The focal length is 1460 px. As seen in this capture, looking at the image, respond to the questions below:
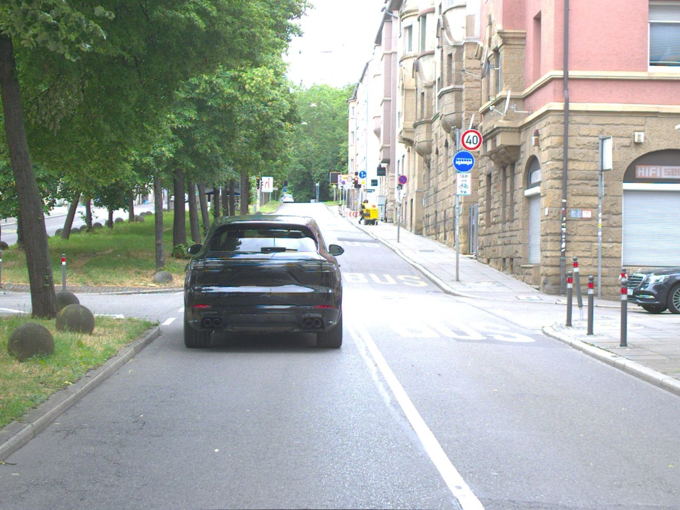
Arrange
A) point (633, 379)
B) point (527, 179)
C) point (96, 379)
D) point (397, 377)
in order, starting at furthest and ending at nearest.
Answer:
point (527, 179)
point (633, 379)
point (397, 377)
point (96, 379)

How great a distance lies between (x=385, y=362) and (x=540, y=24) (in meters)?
26.1

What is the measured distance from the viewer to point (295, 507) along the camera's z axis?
802 cm

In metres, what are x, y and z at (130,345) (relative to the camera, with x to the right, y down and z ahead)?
(-2.47, 1.07, 17.19)

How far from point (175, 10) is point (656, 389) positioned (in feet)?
27.7

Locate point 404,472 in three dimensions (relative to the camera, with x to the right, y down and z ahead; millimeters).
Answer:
(409, 1361, 9175)

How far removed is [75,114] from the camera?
2093cm

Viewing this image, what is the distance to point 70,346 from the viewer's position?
15.8m

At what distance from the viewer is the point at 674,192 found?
3683cm

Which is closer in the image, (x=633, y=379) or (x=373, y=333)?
(x=633, y=379)

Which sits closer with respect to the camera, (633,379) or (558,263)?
(633,379)

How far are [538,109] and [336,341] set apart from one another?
24784 mm

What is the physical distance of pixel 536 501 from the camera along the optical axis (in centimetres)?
838

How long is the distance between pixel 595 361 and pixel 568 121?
61.4ft

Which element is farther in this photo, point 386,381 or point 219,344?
point 219,344

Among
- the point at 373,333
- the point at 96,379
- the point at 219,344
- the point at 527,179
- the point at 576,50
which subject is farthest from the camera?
the point at 527,179

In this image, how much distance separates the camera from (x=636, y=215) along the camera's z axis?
36694 millimetres

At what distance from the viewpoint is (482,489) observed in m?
8.64

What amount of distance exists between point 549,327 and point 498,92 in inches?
842

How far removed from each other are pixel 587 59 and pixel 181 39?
18002mm

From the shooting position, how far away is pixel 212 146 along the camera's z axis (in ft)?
119

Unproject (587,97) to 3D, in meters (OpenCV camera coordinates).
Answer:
(6.20, -3.93, 36.67)

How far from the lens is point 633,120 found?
1441 inches
